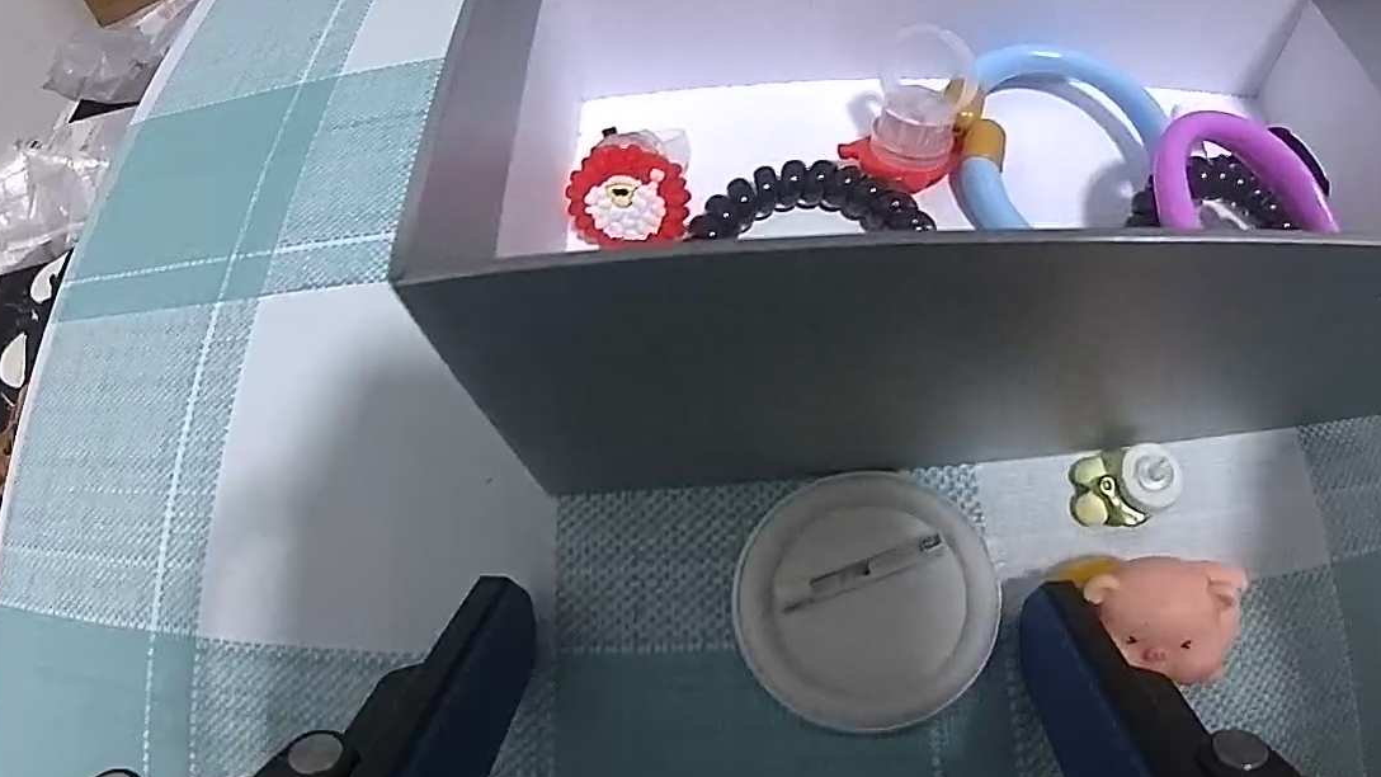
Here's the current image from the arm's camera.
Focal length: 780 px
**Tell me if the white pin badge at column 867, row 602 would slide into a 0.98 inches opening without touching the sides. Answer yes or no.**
No

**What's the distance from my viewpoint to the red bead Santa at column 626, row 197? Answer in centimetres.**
Approximately 13.7 centimetres

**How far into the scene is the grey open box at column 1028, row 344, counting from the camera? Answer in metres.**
Approximately 0.091 metres

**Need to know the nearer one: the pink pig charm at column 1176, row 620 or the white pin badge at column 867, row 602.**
The pink pig charm

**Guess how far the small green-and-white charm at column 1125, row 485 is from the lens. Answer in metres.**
Approximately 0.117 metres

